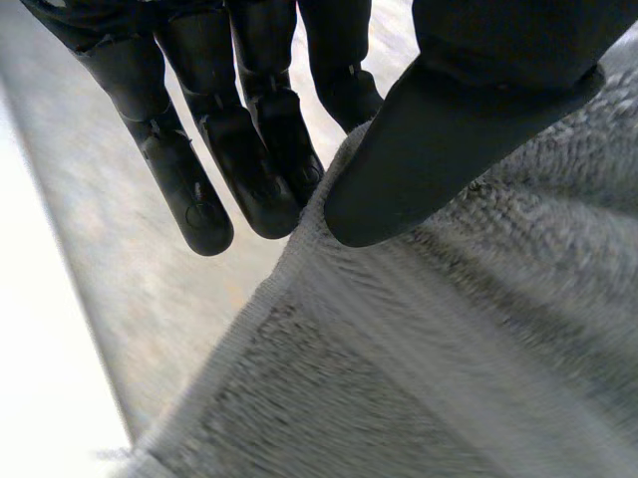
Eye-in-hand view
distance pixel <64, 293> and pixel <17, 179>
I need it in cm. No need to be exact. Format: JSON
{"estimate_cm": 25}
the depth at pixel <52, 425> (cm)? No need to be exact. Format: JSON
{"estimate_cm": 53}
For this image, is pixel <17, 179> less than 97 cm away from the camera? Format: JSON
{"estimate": true}
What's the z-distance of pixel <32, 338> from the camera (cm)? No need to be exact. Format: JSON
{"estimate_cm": 60}
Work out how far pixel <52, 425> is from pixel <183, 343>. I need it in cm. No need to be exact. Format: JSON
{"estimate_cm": 20}
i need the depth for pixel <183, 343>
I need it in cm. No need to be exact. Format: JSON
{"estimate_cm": 59}
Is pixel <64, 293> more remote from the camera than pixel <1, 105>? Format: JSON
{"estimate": false}
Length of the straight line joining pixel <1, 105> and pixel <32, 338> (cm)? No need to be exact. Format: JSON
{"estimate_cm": 53}
